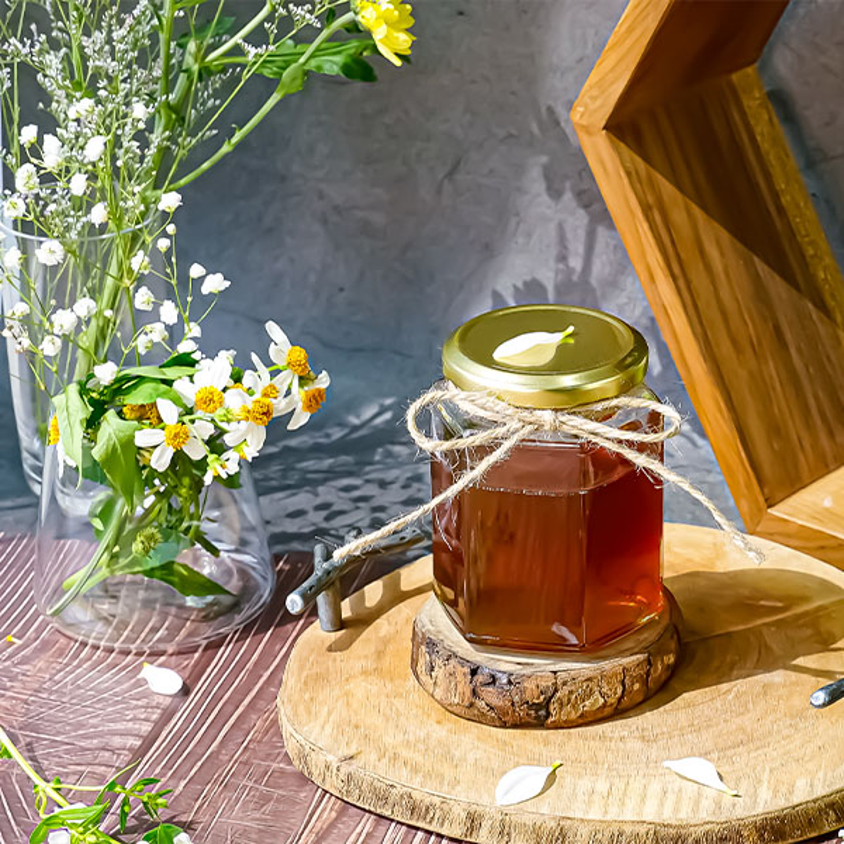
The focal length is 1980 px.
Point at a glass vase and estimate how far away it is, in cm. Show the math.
Position in the image: (146, 566)
Endpoints: (37, 554), (273, 577)
Size in the image = √((273 − 37)² + (577 − 554)²) = 237 px
Actual size ≈ 8.3 cm
Depth = focal length × actual size ÷ size in the image = 1980 × 8.3 ÷ 237 = 69.3 cm
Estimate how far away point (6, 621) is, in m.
0.715
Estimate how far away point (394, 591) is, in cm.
69.6
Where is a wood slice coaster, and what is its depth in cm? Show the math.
Position in the image: (540, 674)
Endpoints: (414, 674), (670, 674)
Size in the image = 670 − 414 = 256 px
Actual size ≈ 8.0 cm
Depth = focal length × actual size ÷ size in the image = 1980 × 8.0 ÷ 256 = 61.9 cm
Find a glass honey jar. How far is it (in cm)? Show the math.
Position in the image: (549, 488)
Endpoints: (546, 305), (552, 649)
Size in the image = √((552 − 546)² + (649 − 305)²) = 344 px
Actual size ≈ 10.6 cm
Depth = focal length × actual size ÷ size in the image = 1980 × 10.6 ÷ 344 = 61.0 cm
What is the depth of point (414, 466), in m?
0.860
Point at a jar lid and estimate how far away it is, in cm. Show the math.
Position in the image: (546, 355)
Endpoints: (443, 353), (646, 357)
Size in the image = √((646 − 443)² + (357 − 353)²) = 203 px
Actual size ≈ 6.1 cm
Depth = focal length × actual size ÷ size in the image = 1980 × 6.1 ÷ 203 = 59.5 cm
